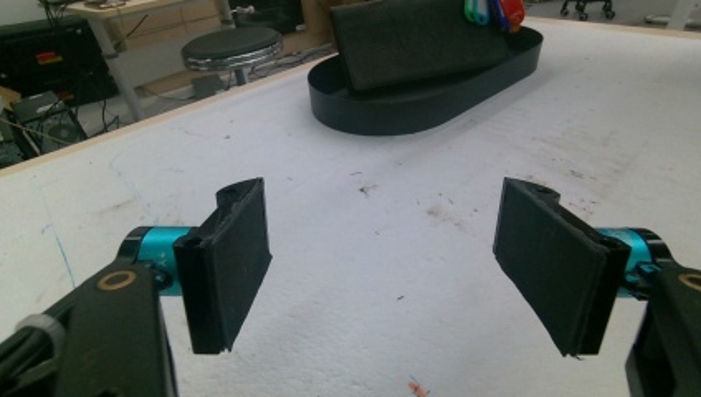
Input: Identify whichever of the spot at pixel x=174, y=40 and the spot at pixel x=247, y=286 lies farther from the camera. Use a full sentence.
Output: Of the spot at pixel x=174, y=40 and the spot at pixel x=247, y=286, the more distant from the viewpoint is the spot at pixel x=174, y=40.
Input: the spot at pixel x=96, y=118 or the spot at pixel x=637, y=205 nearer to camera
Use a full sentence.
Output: When the spot at pixel x=96, y=118 and the spot at pixel x=637, y=205 are compared by distance to the camera, the closer is the spot at pixel x=637, y=205.
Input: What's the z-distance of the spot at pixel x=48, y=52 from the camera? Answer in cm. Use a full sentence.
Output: Looking through the camera, the spot at pixel x=48, y=52 is about 181.0 cm away.
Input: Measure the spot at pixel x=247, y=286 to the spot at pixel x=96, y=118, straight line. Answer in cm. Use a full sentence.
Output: The direct distance between the spot at pixel x=247, y=286 and the spot at pixel x=96, y=118 works out to 233.1 cm.
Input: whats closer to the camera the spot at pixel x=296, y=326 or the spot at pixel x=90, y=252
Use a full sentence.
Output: In the depth comparison of the spot at pixel x=296, y=326 and the spot at pixel x=90, y=252, the closer one is the spot at pixel x=296, y=326.
